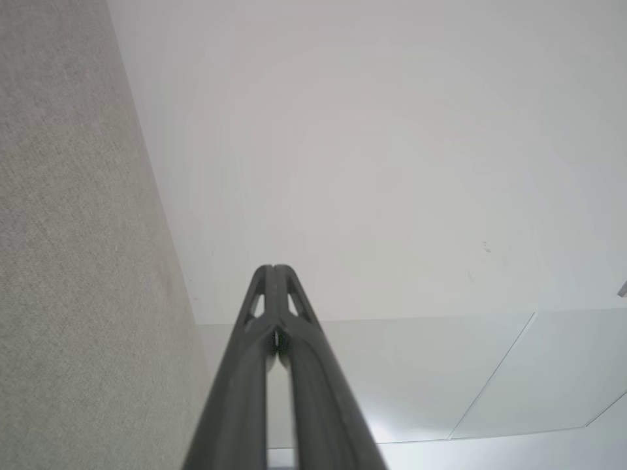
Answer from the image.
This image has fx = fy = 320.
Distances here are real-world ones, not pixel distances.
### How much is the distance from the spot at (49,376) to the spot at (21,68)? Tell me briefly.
About 7 in apart.

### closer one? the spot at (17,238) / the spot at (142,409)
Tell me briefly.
The spot at (17,238) sits closer.

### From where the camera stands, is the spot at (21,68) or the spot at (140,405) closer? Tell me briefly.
The spot at (21,68) sits closer.

